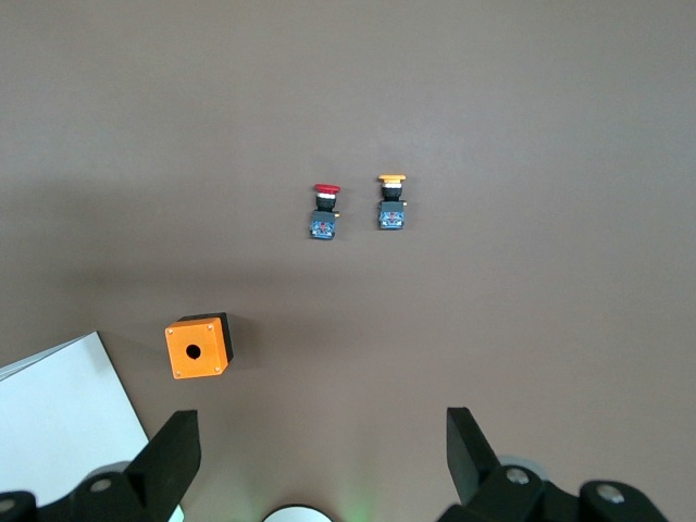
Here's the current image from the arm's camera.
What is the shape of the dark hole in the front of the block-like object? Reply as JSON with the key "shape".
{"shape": "circle"}
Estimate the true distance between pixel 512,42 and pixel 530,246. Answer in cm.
29.3 centimeters
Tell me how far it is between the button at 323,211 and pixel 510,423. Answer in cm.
45.6 centimeters
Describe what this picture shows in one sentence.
Two black gripper jaws reach in from the bottom edge over a plain greyish-brown surface holding an orange block with a round hole, two small blue-and-black parts with red and yellow caps, and a white sheet-like item at the left.
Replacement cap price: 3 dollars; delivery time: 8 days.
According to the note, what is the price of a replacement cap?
3 dollars
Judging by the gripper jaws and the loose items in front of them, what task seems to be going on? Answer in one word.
Grasping
